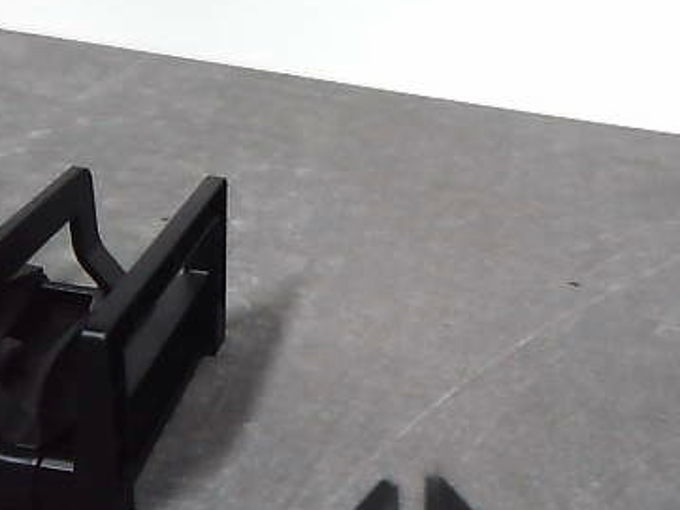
Depth comparison of point (528, 403) and point (40, 57): the farther is point (40, 57).
The estimated depth of point (501, 8) from the camera is 68.3 cm.
The range from the camera to point (10, 458) is 27.3 cm.
Seen from the camera, of point (456, 223) and point (522, 46) the further one is point (522, 46).
